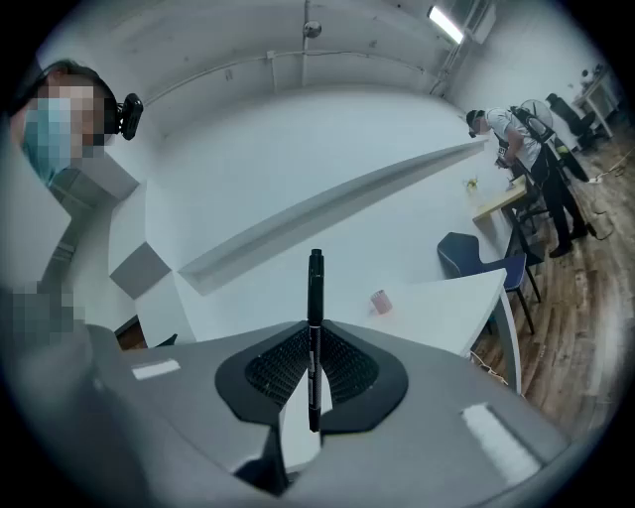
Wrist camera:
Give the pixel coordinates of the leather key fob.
No leather key fob visible
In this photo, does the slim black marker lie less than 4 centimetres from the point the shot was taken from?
No
